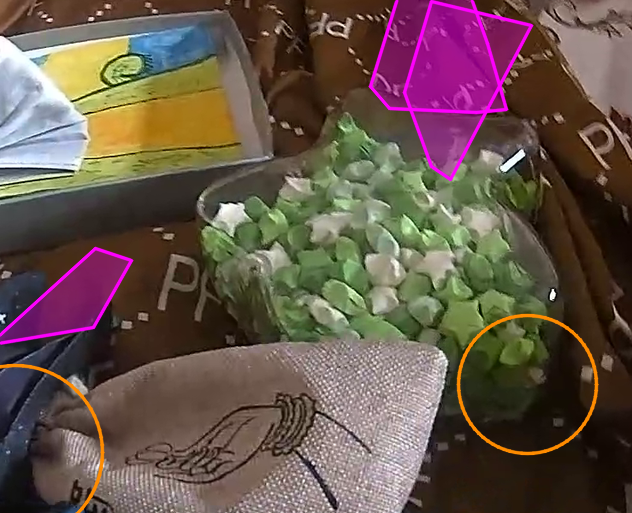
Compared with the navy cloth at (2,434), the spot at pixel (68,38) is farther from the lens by 12 in.
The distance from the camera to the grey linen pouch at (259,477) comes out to 5 in.
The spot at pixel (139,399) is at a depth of 7 in.
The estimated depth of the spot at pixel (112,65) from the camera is 18 in.
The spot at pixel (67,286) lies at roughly 11 in from the camera.
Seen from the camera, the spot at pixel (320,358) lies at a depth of 6 in.
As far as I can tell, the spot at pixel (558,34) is 17 in from the camera.
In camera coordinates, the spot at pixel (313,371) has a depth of 6 in.
